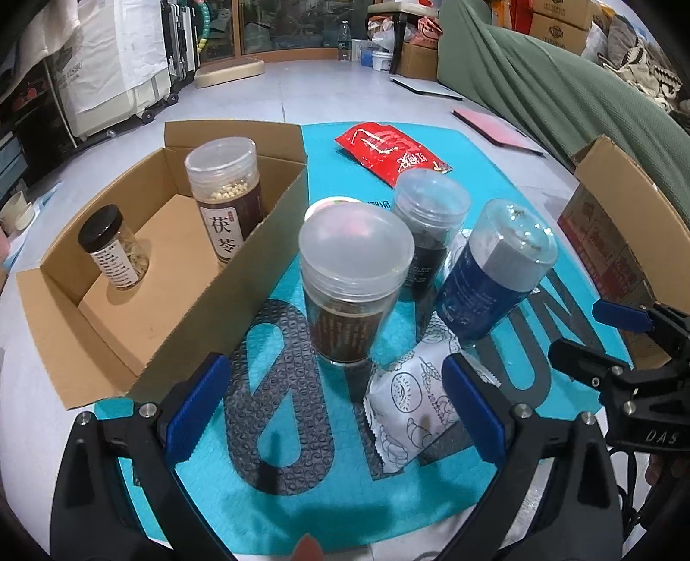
Need depth of point <136, 249> from the camera.
A. 22.4 centimeters
B. 32.0 centimeters
A. 22.4 centimeters
what is distance of point <403, 297> to the camera
A. 37.8 centimeters
B. 24.5 centimeters
B. 24.5 centimeters
What is the true 3D distance from point <202, 96> to point <403, 297>?
A. 56.8 centimeters
B. 80.5 centimeters
C. 114.0 centimeters
C. 114.0 centimeters
what is distance between point <136, 249> and point <167, 212>
A. 20.2 centimeters
B. 10.0 centimeters
B. 10.0 centimeters
Report the depth value at point <288, 362>.
A. 20.4 centimeters
B. 7.4 centimeters
C. 12.3 centimeters
D. 4.5 centimeters
A. 20.4 centimeters
